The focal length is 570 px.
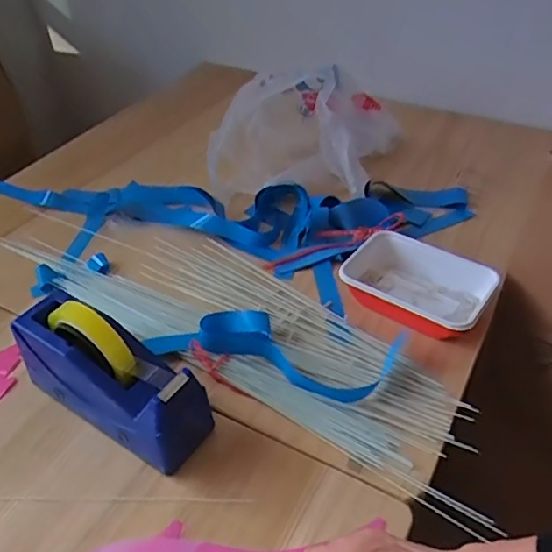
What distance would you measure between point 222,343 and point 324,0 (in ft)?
1.58

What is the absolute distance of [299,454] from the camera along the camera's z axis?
1.835ft

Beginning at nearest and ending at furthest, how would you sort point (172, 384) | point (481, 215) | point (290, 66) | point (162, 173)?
point (172, 384)
point (481, 215)
point (290, 66)
point (162, 173)

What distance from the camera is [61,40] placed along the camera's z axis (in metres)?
1.55

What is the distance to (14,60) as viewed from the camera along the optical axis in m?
1.62

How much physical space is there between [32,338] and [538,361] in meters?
0.58

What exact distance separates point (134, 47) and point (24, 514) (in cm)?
118.5

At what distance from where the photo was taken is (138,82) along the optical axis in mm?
1497

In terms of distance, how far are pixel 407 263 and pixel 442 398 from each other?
8.33 inches

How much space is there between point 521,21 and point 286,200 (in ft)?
1.34

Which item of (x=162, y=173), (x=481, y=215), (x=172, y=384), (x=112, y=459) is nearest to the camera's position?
(x=172, y=384)

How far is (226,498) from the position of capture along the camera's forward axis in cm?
52.7

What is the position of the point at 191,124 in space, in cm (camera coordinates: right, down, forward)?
(-19.0, -34.0, 128.3)

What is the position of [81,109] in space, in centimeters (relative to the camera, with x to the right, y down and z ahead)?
(-57.0, -48.6, 167.0)

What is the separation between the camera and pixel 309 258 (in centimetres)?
77.3

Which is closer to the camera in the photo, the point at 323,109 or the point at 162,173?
the point at 323,109

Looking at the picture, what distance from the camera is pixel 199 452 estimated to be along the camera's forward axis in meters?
0.56

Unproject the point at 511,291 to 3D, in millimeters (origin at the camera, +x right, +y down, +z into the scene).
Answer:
(290, 19, 705)

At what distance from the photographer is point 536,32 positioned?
1.853 feet

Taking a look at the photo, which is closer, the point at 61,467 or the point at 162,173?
the point at 61,467

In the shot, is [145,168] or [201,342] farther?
[145,168]

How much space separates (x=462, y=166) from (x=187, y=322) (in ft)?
1.76

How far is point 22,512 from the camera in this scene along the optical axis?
20.46 inches
